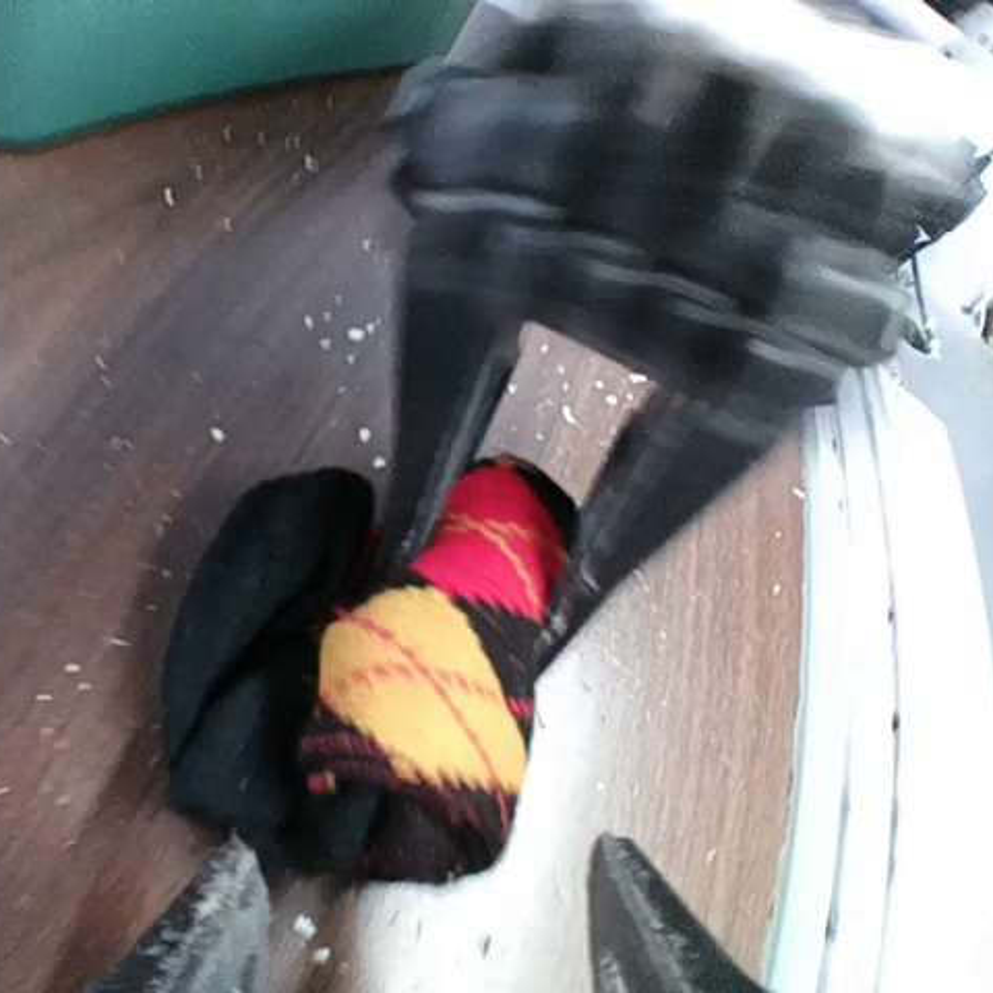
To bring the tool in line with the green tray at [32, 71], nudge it left.
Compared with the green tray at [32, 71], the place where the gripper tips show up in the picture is lower.
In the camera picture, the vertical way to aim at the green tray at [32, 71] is up.
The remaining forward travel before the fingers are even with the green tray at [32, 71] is 16.3 cm.
